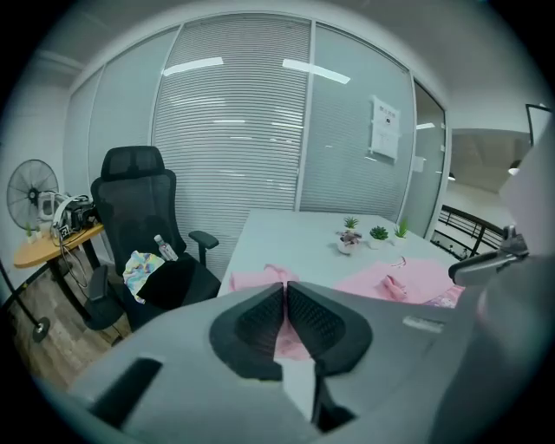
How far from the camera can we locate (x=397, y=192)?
980 millimetres

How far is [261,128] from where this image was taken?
2.331ft

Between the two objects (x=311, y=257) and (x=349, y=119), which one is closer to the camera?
(x=311, y=257)

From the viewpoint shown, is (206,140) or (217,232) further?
(217,232)

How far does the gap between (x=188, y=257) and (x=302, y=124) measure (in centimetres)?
113.8

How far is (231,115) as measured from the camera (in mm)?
656

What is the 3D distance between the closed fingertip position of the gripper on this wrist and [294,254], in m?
0.29

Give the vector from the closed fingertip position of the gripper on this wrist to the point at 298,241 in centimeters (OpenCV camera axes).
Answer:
(5.7, 2.9, 36.7)

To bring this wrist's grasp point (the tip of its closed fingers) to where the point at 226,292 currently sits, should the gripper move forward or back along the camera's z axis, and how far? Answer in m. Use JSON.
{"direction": "forward", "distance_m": 0.130}

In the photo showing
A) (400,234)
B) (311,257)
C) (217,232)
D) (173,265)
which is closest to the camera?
(311,257)

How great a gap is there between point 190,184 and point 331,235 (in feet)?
3.01

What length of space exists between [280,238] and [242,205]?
48.9cm

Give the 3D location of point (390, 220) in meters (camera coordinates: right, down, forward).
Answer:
(1.087, 0.014, 1.079)

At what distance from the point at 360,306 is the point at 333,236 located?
51.4 cm

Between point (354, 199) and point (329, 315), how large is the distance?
1067mm

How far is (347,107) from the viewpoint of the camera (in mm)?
704

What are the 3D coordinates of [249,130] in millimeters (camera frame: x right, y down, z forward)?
(-198, -550, 705)

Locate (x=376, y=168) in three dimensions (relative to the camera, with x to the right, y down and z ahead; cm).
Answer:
(77.3, -41.2, 88.3)

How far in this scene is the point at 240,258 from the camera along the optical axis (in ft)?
1.15

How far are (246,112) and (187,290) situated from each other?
104.8cm

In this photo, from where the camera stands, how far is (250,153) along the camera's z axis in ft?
2.48

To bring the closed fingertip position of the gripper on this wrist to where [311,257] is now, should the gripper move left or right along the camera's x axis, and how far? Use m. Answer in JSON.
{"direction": "right", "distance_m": 0.085}

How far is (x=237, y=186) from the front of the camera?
2.680ft

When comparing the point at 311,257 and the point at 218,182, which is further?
the point at 218,182

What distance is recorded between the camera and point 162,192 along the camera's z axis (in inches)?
24.41

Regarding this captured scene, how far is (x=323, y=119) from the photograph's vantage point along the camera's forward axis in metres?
0.73

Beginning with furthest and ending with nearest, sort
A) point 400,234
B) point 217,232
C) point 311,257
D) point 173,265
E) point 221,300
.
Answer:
point 217,232 → point 173,265 → point 400,234 → point 311,257 → point 221,300
